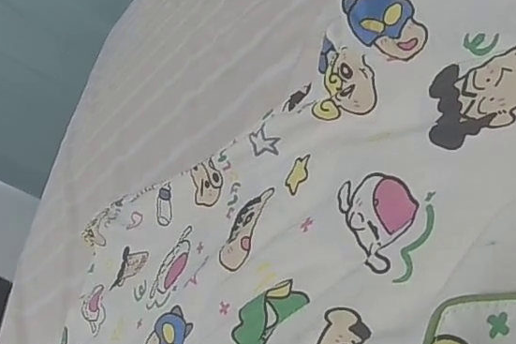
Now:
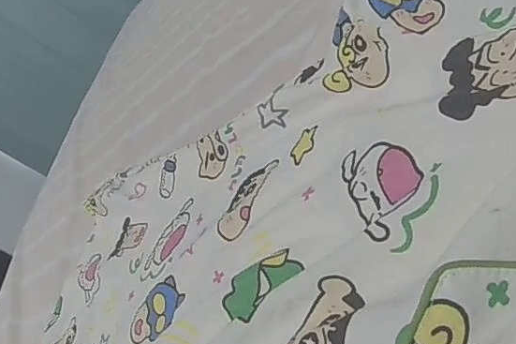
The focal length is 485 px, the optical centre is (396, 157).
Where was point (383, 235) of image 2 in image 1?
[384, 267]
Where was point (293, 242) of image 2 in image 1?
[296, 273]
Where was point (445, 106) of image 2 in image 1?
[435, 135]
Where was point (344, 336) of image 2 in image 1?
out of view
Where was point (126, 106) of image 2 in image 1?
[115, 130]
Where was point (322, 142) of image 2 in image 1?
[316, 171]
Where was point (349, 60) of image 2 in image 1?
[337, 88]
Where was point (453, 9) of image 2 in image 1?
[436, 34]
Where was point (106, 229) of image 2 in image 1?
[106, 258]
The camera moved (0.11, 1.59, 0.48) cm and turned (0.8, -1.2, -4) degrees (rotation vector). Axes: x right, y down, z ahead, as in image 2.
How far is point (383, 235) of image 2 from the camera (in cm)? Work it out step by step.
In image 1: (384, 267)
Lens distortion: small
With the camera's turn undone = (384, 267) rotated by (-0.8, 1.2, 4) degrees = (386, 273)
Parallax in y = 273 - 235 = 38 px
Pixels from centre = 273 - 157 = 116 px
Depth = (focal length * move down - pixels from centre * move ahead) / parallax = (485 * 1.59 - 116 * 0.48) / 38 = (771.15 - 55.68) / 38 = 715.47 / 38 = 18.8 cm
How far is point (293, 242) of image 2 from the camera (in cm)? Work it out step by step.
In image 1: (296, 273)
Lens distortion: small
With the camera's turn undone = (296, 273) rotated by (-0.8, 1.2, 4) degrees = (298, 273)
Parallax in y = 273 - 242 = 31 px
Pixels from centre = 273 - 157 = 116 px
Depth = (focal length * move down - pixels from centre * move ahead) / parallax = (485 * 1.59 - 116 * 0.48) / 31 = (771.15 - 55.68) / 31 = 715.47 / 31 = 23.1 cm
